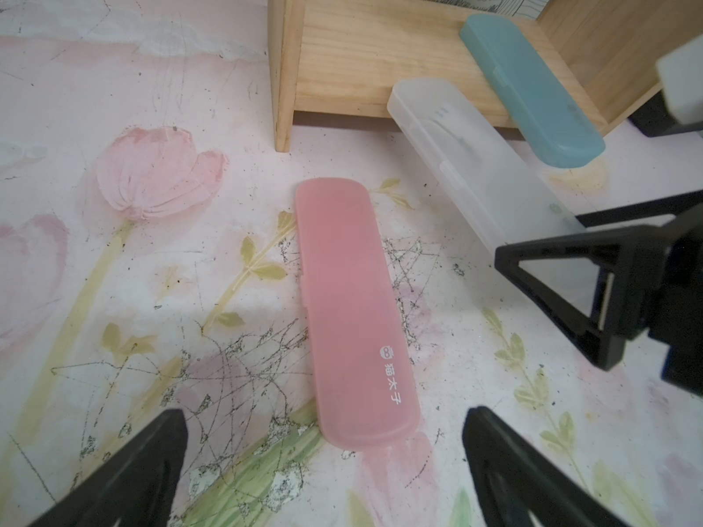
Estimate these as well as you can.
(1) How far must the end effector move forward until its tips are level with the pink case near (348, 297)? In m, please. Tell me briefly.
Solution: 0.140 m.
(2) The pink case near (348, 297) sideways from the fingers: how far? In m, please. Answer in a sentence.
Solution: My estimate is 0.019 m right.
